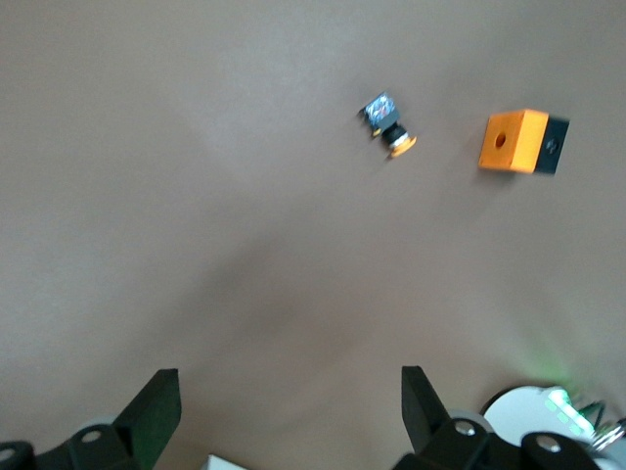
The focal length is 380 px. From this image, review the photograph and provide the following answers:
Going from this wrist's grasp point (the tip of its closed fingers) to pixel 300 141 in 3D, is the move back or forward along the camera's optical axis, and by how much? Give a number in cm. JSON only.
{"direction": "forward", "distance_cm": 33.3}

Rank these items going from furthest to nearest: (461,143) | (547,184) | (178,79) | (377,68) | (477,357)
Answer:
(477,357) > (547,184) > (461,143) > (377,68) > (178,79)

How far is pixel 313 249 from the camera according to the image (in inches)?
20.95

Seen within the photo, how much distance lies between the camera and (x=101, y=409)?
531mm

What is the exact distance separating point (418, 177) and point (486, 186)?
10.8cm

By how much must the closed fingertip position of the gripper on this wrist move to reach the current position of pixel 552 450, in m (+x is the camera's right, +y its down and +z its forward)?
(0.069, -0.007, -0.072)

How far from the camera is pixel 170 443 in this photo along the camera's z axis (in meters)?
0.558

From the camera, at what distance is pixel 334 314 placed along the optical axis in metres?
0.558

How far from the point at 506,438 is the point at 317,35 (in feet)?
2.106

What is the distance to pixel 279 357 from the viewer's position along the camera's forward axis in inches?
22.00

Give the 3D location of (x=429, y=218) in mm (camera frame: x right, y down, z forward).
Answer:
(167, -26, 550)

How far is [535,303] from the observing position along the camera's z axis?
612 mm

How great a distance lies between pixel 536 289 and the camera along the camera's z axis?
607 millimetres

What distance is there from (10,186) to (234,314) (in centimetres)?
31.7

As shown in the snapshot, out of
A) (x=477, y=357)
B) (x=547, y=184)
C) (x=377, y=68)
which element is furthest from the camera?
(x=477, y=357)

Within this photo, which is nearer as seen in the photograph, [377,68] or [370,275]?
[377,68]

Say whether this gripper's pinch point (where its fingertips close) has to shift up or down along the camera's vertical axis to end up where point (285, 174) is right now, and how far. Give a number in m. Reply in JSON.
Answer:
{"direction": "up", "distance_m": 0.142}

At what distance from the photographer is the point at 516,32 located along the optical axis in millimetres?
511

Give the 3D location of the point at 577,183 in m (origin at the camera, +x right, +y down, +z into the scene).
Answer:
(0.403, -0.081, 0.576)

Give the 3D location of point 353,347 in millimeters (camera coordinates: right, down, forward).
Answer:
(58, 168, 575)

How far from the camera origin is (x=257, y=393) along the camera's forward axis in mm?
566

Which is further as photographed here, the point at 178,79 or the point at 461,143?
the point at 461,143

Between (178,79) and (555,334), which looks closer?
(178,79)

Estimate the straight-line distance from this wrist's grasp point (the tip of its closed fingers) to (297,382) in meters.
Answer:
0.439

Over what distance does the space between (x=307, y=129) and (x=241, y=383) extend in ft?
1.232

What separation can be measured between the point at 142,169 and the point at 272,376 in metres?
0.342

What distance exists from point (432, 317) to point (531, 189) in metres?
0.244
